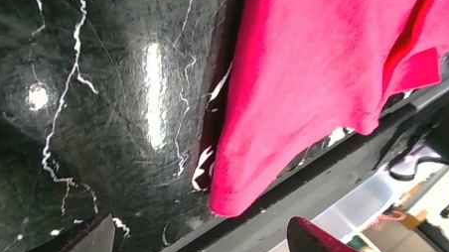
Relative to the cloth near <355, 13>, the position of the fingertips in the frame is lower.
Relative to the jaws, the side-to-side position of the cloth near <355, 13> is 0.063 m right.
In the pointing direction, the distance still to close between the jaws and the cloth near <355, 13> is 0.069 m.
